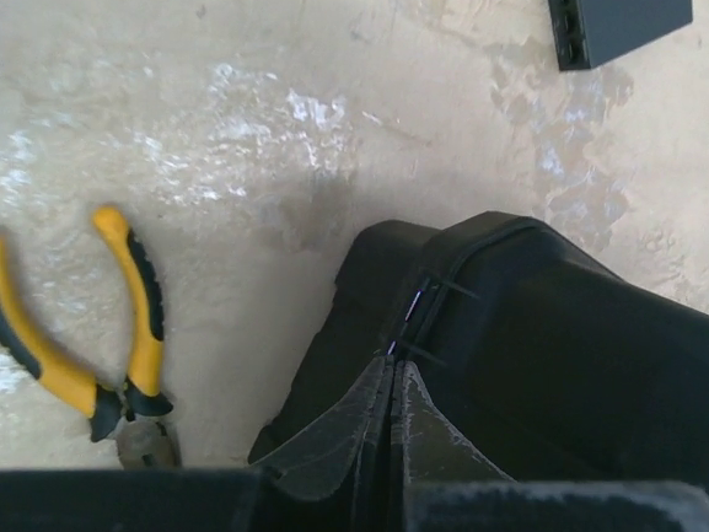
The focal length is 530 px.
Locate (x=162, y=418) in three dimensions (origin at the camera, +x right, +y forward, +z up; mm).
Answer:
(-91, 263, -73)

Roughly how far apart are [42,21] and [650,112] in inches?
14.21

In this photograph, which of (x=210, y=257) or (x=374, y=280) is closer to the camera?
(x=374, y=280)

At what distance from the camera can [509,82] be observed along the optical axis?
303 mm

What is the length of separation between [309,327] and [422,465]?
0.214 m

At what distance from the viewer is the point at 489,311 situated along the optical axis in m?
0.173

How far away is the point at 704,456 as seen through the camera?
0.113m

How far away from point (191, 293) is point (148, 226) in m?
0.035

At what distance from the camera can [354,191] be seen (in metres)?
0.278

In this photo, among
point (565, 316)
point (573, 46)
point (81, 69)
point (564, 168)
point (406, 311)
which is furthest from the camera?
point (564, 168)

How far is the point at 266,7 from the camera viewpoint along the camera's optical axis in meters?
0.240

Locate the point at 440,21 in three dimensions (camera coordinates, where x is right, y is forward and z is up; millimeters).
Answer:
(46, 275, 128)

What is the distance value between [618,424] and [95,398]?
20.7 cm

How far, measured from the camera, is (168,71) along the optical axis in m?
0.231

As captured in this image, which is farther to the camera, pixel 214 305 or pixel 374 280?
pixel 214 305

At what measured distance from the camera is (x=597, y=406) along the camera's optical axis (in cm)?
13.5

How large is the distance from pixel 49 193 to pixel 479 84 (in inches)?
8.50

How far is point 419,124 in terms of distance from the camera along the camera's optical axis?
28.5 centimetres

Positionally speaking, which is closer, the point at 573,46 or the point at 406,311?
the point at 406,311

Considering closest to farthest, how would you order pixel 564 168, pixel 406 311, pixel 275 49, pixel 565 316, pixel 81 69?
pixel 565 316
pixel 406 311
pixel 81 69
pixel 275 49
pixel 564 168

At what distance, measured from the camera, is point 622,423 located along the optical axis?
12.9 cm

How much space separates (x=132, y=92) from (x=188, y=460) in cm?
17.4

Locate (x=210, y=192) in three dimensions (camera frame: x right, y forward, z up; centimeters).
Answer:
(-6.4, 24.9, 3.3)
